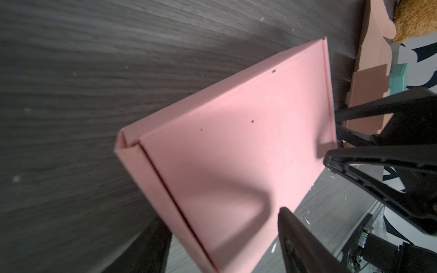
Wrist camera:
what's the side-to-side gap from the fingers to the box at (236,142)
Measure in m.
right: 0.007
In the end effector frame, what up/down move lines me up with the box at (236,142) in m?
up: 0.049
